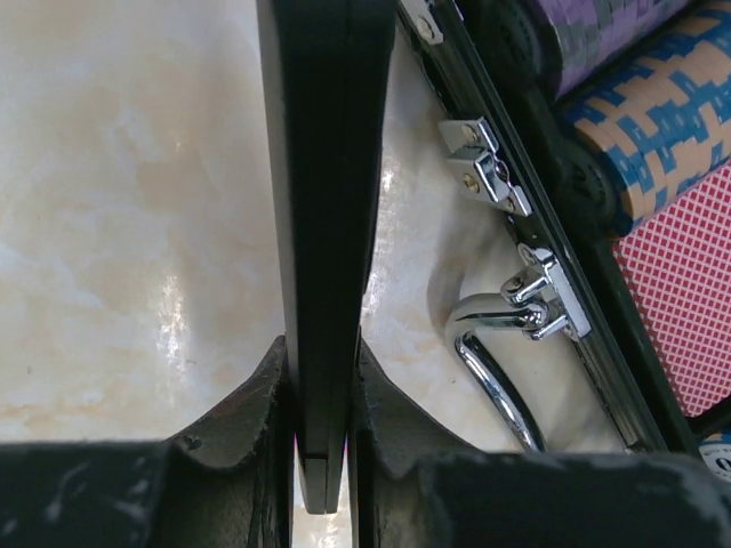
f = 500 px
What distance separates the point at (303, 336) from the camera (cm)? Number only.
7.7
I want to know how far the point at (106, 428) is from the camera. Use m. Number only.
0.155
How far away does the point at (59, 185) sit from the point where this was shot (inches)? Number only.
5.1
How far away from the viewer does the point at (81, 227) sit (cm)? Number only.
13.4
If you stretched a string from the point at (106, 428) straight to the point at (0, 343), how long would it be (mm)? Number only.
42
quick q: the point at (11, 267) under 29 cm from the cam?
Yes.
